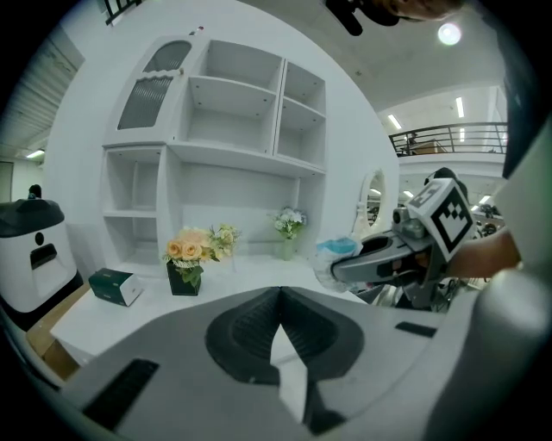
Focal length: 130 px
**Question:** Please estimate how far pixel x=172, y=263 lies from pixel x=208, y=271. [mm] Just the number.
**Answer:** 220

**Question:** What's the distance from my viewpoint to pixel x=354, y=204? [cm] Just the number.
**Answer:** 110.2

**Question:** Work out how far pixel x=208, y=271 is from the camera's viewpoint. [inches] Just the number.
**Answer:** 20.9

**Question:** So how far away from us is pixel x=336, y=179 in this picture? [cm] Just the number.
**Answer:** 95.9

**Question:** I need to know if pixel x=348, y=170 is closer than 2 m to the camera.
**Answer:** yes

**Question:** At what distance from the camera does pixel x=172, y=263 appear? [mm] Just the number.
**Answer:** 336

